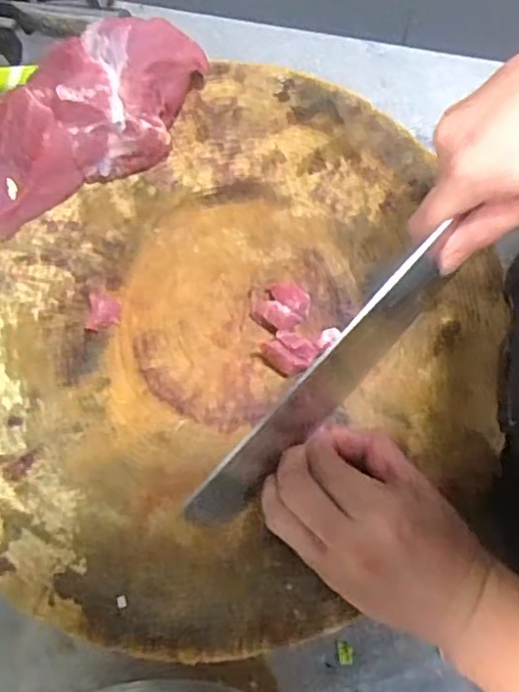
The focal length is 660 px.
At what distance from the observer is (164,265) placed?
0.46 metres

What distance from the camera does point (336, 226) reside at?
0.45 m

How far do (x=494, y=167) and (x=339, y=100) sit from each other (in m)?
0.20

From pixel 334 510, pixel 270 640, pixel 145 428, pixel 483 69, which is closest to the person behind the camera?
pixel 334 510

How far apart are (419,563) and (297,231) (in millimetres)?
231

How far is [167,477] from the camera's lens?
42.5 cm

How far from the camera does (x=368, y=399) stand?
16.47 inches

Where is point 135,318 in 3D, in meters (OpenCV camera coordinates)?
(-0.083, -0.020, 0.451)

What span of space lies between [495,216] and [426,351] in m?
0.12

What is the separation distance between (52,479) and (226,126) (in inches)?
10.75

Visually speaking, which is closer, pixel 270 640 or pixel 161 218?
pixel 270 640

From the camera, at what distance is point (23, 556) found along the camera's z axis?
414mm

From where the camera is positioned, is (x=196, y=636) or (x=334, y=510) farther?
(x=196, y=636)

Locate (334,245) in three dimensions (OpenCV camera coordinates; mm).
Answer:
(52, -71, 449)

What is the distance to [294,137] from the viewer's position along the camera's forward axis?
1.566 ft

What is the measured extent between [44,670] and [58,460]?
0.646ft

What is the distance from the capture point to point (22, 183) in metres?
0.45

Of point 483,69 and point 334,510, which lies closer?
point 334,510

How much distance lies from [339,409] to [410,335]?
0.227 ft

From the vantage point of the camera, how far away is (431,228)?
343 mm

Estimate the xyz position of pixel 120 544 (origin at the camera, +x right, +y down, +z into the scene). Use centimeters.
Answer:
(-8.3, 11.9, 41.3)

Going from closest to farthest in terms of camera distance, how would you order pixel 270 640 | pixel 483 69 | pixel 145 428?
pixel 270 640, pixel 145 428, pixel 483 69

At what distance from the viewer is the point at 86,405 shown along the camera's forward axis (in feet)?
1.45
